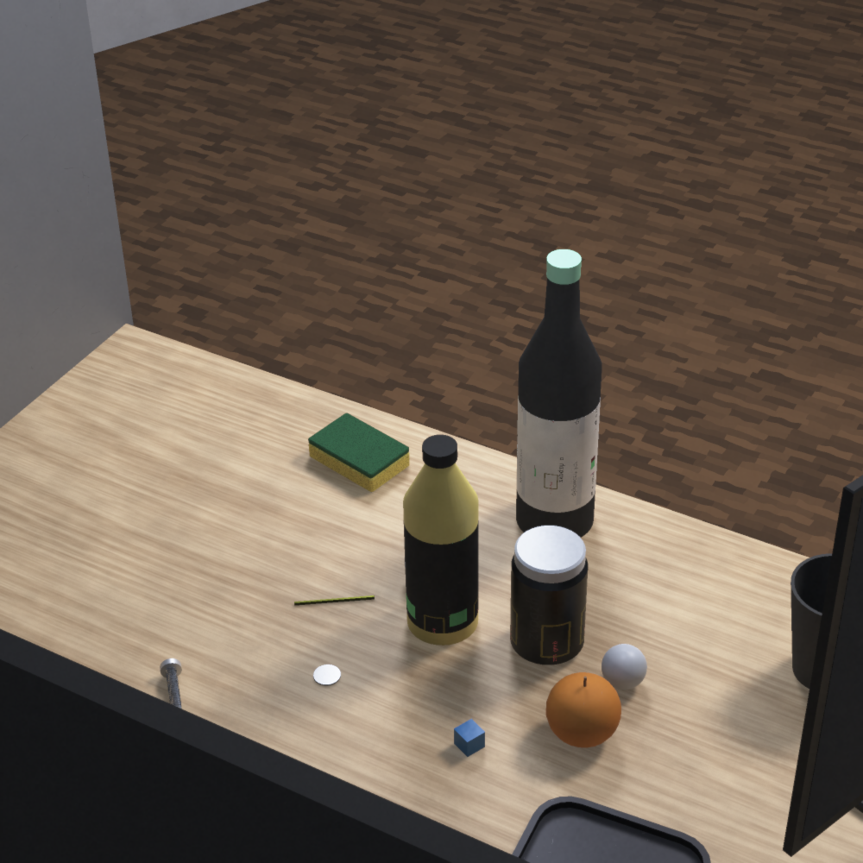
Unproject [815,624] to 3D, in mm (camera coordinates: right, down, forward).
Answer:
(323, 162, 1512)

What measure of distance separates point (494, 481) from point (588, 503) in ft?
0.41

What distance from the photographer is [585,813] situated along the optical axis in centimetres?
146.6

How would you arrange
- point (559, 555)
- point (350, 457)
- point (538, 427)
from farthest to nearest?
point (350, 457), point (538, 427), point (559, 555)

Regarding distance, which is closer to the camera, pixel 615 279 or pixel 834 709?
pixel 834 709

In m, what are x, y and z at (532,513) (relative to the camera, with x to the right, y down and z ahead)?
(0.097, 0.078, 1.712)

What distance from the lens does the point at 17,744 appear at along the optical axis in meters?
1.12

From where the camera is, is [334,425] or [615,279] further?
[615,279]

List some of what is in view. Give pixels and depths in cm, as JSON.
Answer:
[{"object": "bottle", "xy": [558, 410], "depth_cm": 162.4}, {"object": "sponge", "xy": [359, 452], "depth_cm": 179.9}]

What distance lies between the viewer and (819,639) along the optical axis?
1.14 metres

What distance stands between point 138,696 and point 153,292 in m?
2.40

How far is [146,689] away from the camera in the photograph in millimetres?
1585

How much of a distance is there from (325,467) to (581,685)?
433 millimetres

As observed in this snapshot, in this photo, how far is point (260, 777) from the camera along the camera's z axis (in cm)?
100.0

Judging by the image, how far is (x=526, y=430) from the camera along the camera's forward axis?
1.66m

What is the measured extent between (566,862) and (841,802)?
248mm

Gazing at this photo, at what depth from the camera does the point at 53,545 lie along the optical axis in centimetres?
173.5

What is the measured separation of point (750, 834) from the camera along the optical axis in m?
1.45
